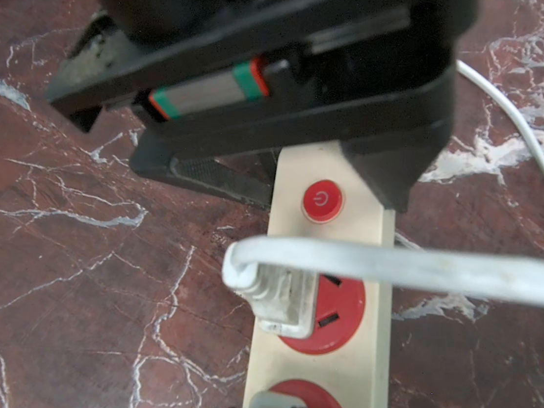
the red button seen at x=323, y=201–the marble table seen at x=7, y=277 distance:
16 cm.
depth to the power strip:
11 cm.
